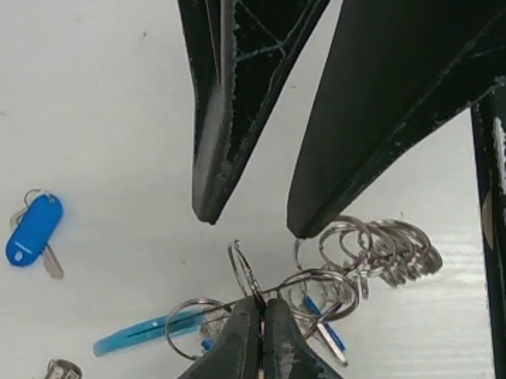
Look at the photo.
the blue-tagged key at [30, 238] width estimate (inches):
0.8
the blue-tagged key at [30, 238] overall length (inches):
1.9
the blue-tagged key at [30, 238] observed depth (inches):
13.1
